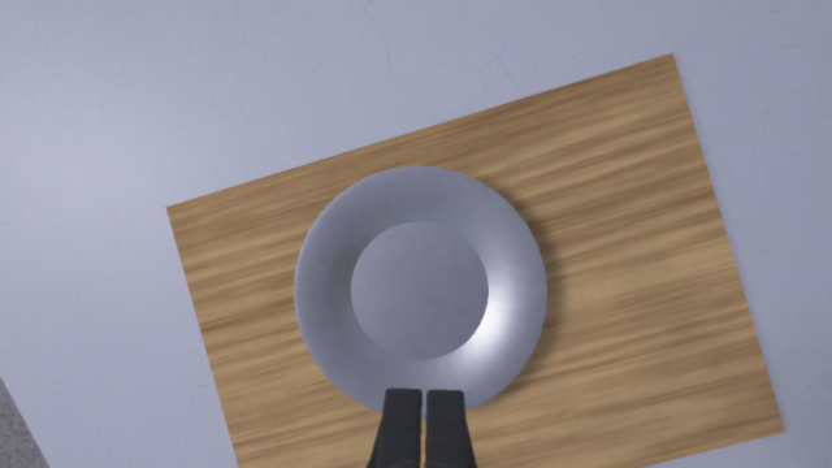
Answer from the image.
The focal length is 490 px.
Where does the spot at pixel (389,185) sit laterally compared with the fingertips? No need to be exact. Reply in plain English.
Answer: It's 1 in left.
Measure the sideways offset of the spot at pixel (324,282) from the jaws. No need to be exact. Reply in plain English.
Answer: 3 in left.
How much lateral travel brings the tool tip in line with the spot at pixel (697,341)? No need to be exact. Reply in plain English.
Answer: Around 7 in right.
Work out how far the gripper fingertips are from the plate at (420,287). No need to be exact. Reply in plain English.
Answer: My estimate: 8 in.
